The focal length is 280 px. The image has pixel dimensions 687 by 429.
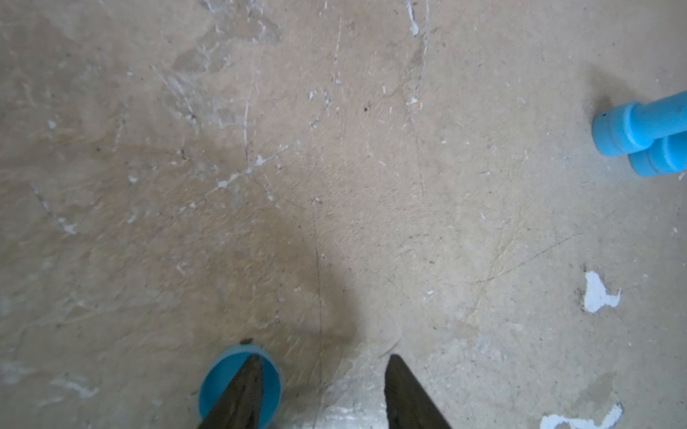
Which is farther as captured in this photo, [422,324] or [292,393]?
[422,324]

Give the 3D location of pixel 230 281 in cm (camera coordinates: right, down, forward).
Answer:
(-4.1, 2.2, 9.7)

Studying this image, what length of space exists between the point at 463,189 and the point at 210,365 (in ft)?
0.41

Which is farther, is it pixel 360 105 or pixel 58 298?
pixel 360 105

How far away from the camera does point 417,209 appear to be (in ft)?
0.41

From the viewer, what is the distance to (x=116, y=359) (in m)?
0.08

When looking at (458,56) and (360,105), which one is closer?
(360,105)

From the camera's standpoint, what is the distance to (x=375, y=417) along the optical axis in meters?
0.11

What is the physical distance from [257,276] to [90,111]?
0.249ft

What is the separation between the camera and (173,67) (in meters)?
0.10

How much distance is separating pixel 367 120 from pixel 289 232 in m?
0.06

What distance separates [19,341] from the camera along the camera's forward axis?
7.5cm

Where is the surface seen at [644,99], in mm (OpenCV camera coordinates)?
(197, -70, 193)

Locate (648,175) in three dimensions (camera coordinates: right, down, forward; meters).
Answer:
(0.188, -0.022, 0.182)

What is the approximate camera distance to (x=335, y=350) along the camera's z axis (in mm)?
108

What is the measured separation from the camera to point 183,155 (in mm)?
95

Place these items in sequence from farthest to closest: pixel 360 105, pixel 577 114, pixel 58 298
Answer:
pixel 577 114, pixel 360 105, pixel 58 298

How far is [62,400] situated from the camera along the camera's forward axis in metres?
0.08

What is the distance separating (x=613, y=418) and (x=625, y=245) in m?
0.09

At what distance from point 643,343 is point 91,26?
0.30 m

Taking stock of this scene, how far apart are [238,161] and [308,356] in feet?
0.24

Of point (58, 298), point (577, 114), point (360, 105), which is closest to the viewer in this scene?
point (58, 298)

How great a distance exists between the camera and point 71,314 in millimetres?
80
